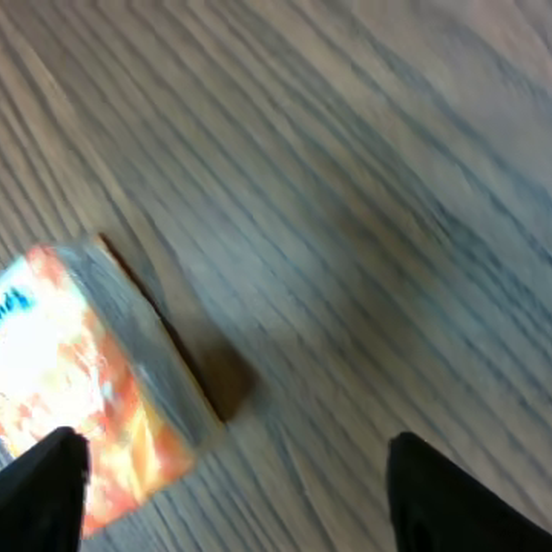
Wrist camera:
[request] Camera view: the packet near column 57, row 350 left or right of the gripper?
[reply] Left.
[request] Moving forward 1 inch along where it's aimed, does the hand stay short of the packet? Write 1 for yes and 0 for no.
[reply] 1
